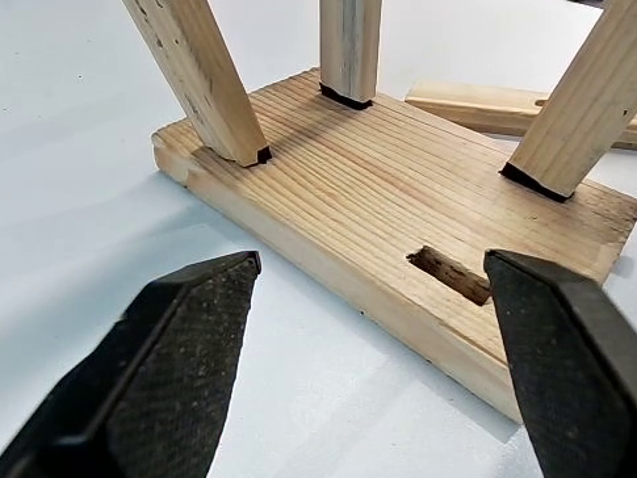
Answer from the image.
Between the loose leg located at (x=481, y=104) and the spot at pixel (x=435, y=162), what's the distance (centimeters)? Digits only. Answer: 9
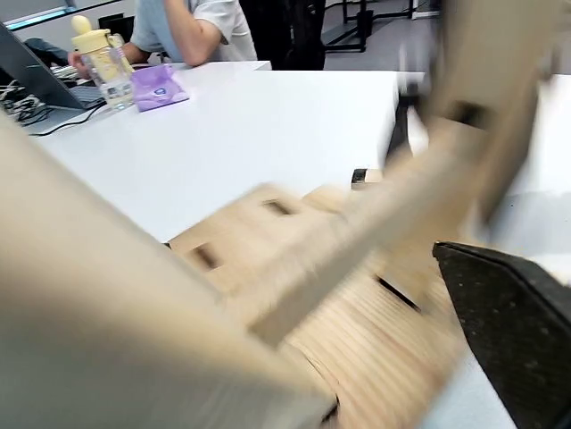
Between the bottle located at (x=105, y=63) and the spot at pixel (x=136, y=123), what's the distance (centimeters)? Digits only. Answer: 18
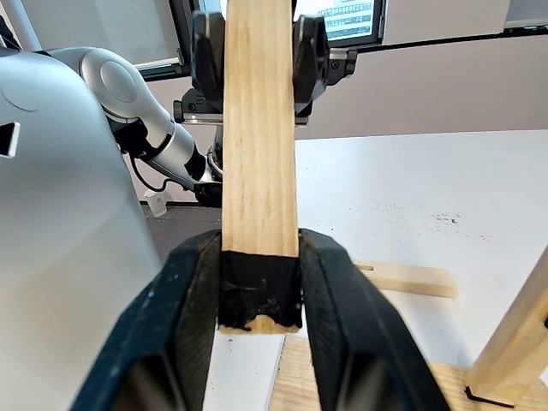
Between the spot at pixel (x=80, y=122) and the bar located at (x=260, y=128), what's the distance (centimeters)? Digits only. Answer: 19
